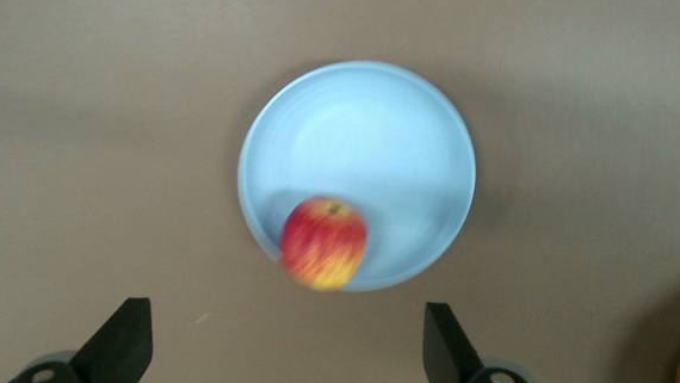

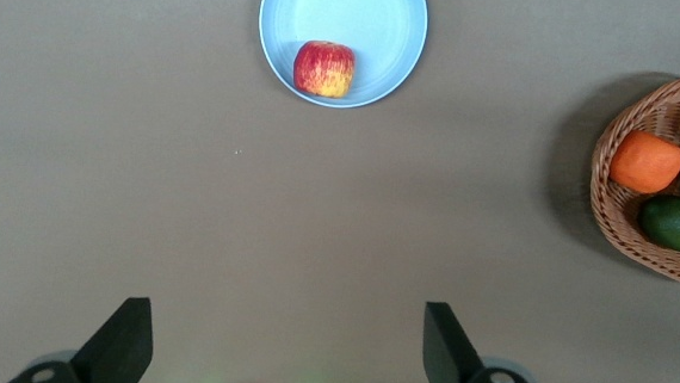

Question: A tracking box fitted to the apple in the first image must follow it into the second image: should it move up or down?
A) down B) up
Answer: B) up

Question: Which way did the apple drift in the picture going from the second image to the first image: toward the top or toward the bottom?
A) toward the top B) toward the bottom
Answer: B) toward the bottom

